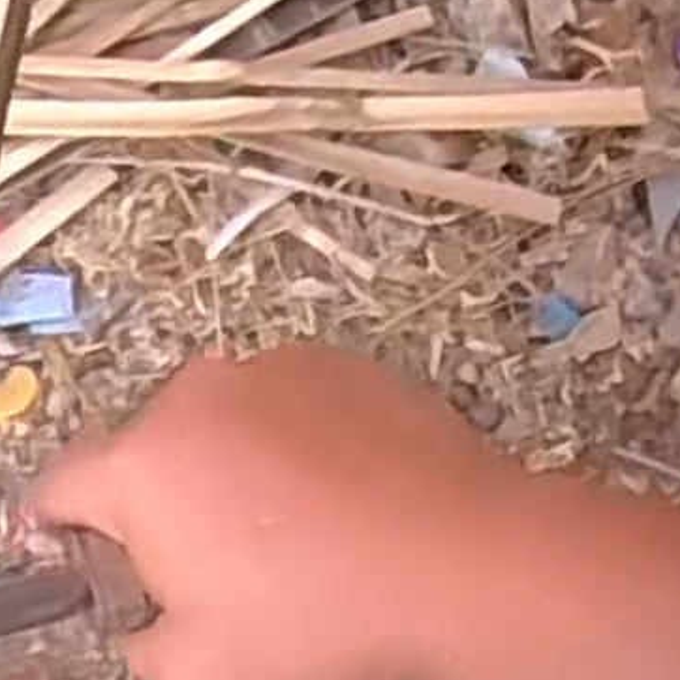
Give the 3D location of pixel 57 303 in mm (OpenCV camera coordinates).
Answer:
(-183, -24, 932)

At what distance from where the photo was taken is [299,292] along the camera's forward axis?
0.924m

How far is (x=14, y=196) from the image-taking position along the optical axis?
37.22 inches

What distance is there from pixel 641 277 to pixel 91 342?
1.178 ft

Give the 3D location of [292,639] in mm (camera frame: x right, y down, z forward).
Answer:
(-12, 75, 354)

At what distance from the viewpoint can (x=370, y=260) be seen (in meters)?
0.922

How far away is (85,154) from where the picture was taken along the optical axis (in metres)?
0.947

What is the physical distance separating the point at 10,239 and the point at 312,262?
199mm

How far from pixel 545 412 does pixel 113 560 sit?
0.565m

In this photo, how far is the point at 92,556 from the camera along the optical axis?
1.216 ft

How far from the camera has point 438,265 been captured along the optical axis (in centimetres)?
92.0

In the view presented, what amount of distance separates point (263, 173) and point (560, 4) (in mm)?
229

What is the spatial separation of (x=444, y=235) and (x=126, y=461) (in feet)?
1.940

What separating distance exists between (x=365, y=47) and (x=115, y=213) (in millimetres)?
201

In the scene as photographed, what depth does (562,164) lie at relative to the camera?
93.5cm

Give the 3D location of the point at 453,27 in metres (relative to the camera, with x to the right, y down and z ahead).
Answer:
(0.076, -0.208, 0.951)

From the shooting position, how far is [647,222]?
3.100ft

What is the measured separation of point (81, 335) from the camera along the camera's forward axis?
92.1 cm

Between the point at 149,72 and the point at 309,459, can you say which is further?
the point at 149,72

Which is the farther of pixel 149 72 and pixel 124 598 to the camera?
pixel 149 72
